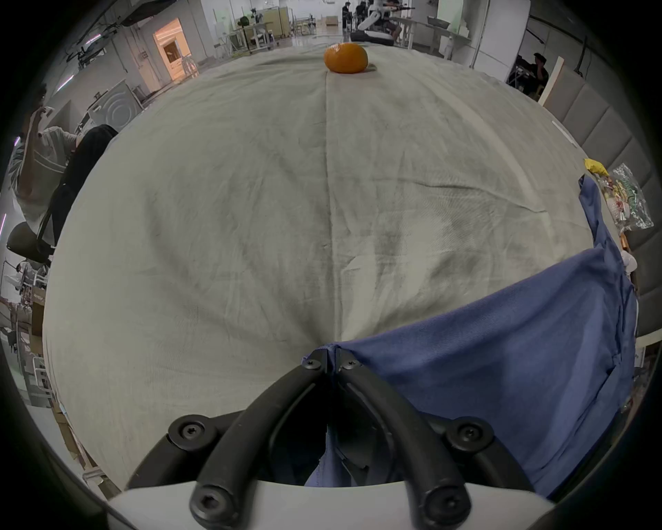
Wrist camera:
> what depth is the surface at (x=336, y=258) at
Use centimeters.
11.2
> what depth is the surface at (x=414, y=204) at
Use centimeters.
12.2
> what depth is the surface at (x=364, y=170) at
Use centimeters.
13.4
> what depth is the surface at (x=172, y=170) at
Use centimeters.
15.4
